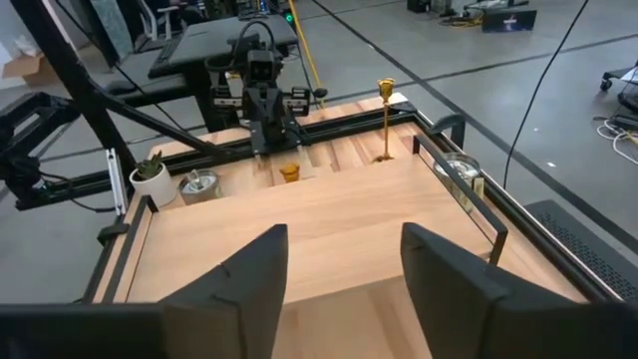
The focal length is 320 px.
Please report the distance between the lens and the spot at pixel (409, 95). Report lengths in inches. 112.3 inches
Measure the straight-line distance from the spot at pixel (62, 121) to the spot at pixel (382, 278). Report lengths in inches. 38.2 inches
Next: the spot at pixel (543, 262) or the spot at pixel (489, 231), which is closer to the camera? the spot at pixel (489, 231)
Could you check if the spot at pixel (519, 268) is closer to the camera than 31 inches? yes
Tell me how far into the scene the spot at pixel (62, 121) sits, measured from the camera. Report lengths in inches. 34.5 inches
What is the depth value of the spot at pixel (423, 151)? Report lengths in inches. 19.1 inches
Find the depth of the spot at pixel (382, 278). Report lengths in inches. 13.2 inches
